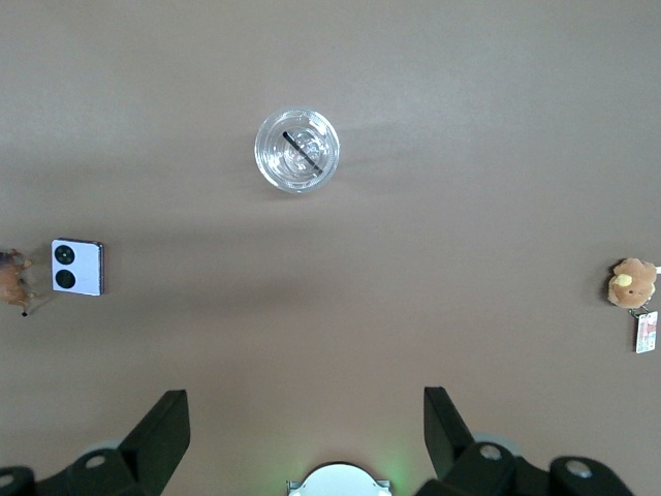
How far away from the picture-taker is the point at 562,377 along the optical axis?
0.667 m

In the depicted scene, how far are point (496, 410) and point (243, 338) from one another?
1.475 feet

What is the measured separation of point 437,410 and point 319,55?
0.554 m

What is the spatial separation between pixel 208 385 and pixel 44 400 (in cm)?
29.4

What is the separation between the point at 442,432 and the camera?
0.122 metres

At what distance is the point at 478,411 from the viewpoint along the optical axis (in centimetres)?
68.4

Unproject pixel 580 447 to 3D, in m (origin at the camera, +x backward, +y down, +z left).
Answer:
(-0.695, 0.348, -0.435)

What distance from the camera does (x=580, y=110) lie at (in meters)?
0.578

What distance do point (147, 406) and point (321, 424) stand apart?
0.307 meters

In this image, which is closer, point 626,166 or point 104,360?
point 626,166

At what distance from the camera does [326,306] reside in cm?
65.0

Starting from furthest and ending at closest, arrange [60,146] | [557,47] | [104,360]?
[104,360] → [60,146] → [557,47]

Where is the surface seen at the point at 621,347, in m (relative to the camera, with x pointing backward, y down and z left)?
(-0.654, 0.162, -0.476)

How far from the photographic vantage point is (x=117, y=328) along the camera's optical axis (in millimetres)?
665

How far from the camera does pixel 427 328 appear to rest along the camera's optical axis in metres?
0.654

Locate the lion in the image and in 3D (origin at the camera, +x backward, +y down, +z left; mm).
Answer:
(13, 279), at (-615, 46, 496)

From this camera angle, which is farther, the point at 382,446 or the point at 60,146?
the point at 382,446

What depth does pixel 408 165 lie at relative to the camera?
23.62 inches

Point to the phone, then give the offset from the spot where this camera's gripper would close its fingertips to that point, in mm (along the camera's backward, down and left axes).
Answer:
(77, 267), offset (-464, -32, 393)
